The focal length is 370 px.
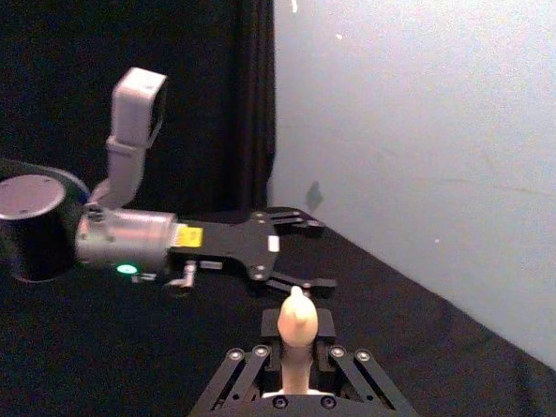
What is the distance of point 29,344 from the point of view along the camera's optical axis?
15.84 inches

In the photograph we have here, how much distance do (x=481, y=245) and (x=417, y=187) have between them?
0.12 meters

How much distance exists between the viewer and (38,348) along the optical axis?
0.40 m

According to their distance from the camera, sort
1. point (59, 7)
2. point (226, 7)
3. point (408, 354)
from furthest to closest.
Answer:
point (226, 7) → point (59, 7) → point (408, 354)

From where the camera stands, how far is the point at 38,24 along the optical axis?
742 mm

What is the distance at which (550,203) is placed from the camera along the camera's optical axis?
384 millimetres

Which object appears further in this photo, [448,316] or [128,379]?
[448,316]

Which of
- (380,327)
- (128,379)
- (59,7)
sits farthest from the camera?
(59,7)

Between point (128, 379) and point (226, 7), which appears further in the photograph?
point (226, 7)

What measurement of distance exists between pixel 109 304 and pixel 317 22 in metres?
0.63

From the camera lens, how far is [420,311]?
48.3 cm

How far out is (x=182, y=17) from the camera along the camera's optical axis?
0.84 m

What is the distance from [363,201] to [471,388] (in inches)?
14.14

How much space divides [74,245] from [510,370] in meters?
0.44

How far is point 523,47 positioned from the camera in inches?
15.42

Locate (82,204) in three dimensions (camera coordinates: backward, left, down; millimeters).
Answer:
(-328, 174, -3)

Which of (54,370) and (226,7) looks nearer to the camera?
(54,370)

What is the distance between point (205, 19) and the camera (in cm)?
86.6

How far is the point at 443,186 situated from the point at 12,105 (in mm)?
847

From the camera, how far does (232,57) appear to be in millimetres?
916

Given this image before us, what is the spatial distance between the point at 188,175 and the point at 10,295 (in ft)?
1.74

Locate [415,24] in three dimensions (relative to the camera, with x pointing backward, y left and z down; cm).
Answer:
(-51.6, -19.6, -26.1)

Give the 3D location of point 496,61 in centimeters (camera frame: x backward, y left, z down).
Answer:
(-41.9, -25.2, -17.0)
